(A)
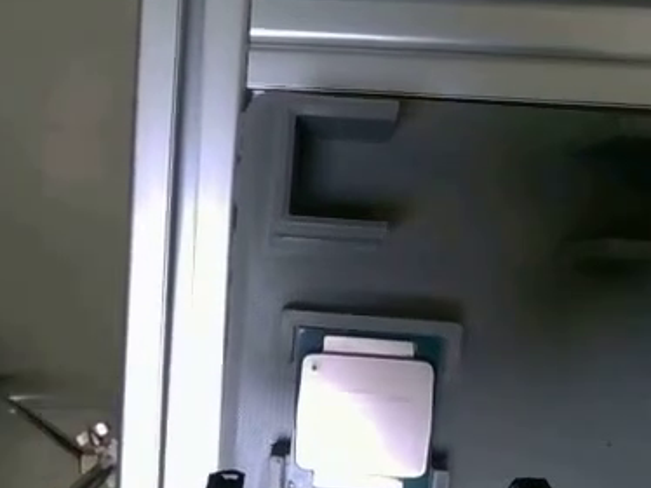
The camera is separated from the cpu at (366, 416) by 21 cm.
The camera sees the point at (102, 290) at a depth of 102 cm.
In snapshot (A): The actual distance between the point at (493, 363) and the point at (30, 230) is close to 95 cm.
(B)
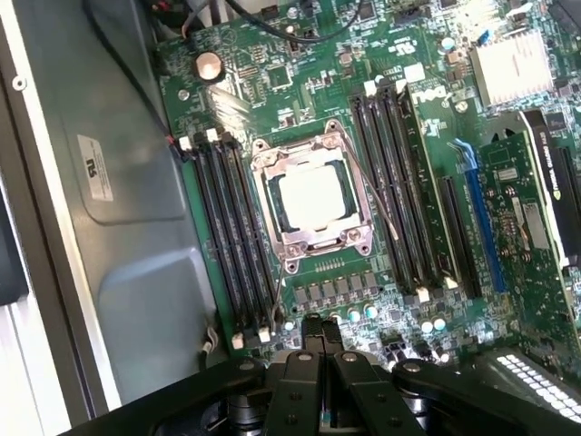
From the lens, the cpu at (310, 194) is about 26 cm away.
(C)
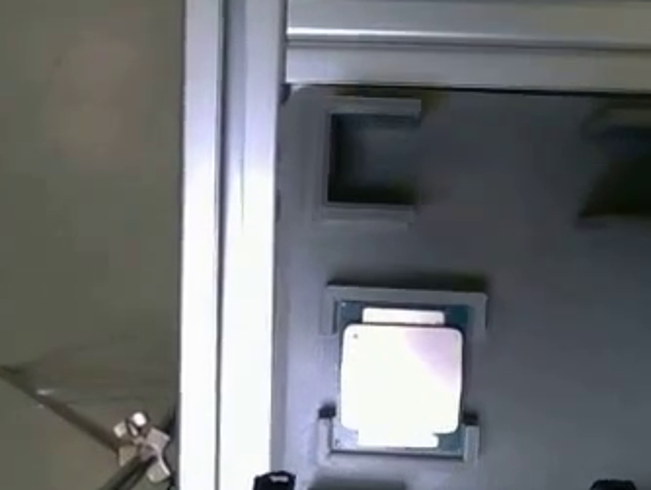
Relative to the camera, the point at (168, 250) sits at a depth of 109 cm.
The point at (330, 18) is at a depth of 28 cm.
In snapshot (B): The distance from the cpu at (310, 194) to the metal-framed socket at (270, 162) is 4 cm.
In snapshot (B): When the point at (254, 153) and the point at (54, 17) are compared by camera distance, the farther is the point at (254, 153).
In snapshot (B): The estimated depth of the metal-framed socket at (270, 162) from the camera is 26 cm.
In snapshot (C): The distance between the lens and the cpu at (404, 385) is 26 cm.
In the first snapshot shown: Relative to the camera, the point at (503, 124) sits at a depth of 22 cm.
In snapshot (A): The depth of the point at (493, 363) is 22 cm.
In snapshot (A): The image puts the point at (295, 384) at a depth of 22 cm.
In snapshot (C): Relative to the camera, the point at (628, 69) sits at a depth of 27 cm.
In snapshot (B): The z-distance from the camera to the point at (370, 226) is 26 cm.
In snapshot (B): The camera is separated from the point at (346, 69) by 26 cm.
